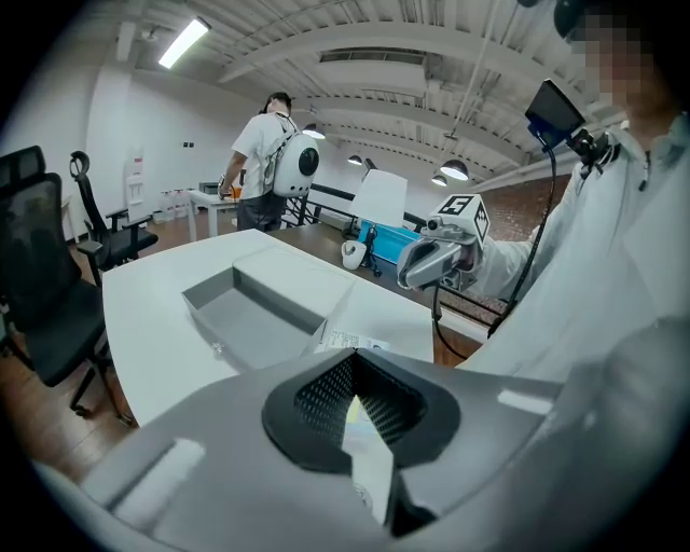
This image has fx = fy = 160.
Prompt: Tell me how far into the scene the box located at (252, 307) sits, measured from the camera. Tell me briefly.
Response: It's about 29.8 centimeters away.

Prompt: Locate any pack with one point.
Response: (354, 340)

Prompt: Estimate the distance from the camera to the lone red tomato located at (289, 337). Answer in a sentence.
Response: No lone red tomato in view, so I can't say.

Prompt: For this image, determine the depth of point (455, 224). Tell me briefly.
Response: It's about 22.8 centimeters away.

